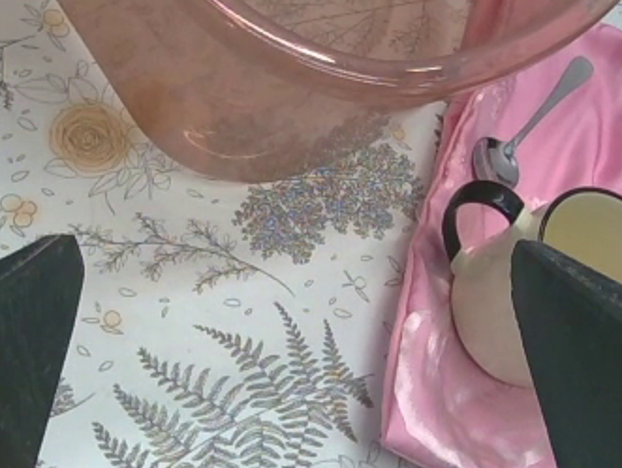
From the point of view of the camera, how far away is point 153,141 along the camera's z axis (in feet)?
1.19

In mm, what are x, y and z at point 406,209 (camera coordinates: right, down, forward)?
(55, -15, 426)

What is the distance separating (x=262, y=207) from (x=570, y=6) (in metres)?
0.18

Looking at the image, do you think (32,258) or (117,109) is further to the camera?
(117,109)

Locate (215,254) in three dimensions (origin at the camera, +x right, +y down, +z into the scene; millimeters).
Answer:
(-48, 10, 372)

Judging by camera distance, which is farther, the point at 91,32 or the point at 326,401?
the point at 326,401

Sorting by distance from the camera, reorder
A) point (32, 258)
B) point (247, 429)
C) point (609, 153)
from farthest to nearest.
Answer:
point (609, 153)
point (247, 429)
point (32, 258)

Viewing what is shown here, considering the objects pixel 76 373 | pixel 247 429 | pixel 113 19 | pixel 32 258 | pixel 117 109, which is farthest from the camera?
pixel 117 109

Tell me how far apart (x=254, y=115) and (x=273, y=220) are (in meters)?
0.10

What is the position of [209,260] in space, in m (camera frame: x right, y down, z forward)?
(-0.051, 0.013, 0.371)

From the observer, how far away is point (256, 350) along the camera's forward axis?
1.197 ft

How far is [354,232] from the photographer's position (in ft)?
1.34

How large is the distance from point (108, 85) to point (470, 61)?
201 millimetres

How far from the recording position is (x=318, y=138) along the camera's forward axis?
13.47 inches

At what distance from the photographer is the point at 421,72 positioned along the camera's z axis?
10.03 inches

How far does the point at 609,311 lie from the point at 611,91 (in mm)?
466

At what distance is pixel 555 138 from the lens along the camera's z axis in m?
0.48

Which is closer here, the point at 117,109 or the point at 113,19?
the point at 113,19

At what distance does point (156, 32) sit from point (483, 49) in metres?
0.12

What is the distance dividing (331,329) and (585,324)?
0.27 meters

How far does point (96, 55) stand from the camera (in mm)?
353

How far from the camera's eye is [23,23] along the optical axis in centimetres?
37.1

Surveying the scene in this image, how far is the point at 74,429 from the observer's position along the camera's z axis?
322 mm
